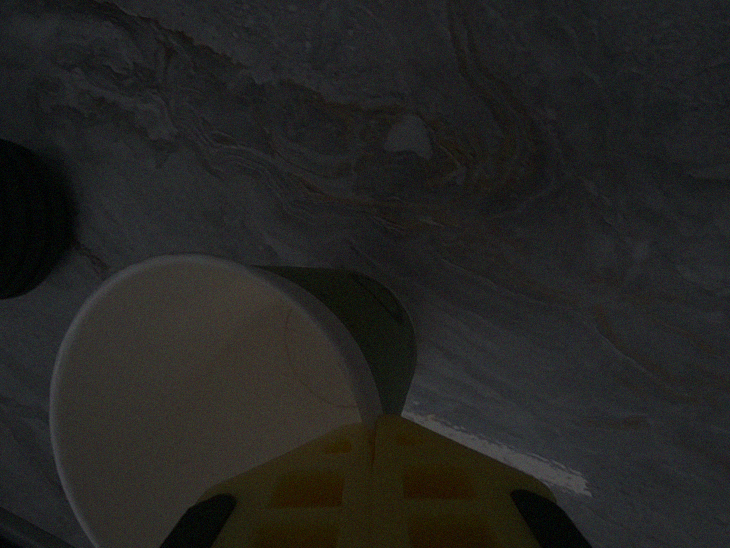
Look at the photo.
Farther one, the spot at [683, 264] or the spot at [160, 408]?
the spot at [683, 264]
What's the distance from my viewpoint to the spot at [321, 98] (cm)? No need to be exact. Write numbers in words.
twenty centimetres
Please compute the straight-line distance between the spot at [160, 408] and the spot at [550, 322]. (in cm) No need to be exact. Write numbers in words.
fifteen centimetres
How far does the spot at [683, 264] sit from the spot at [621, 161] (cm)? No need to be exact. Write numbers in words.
five centimetres
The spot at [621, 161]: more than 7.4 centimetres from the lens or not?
yes
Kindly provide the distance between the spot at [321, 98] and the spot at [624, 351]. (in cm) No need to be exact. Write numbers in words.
seventeen centimetres
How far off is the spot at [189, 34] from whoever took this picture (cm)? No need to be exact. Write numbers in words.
twenty-two centimetres
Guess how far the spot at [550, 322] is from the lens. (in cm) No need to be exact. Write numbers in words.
nineteen centimetres
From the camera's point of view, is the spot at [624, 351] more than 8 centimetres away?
yes
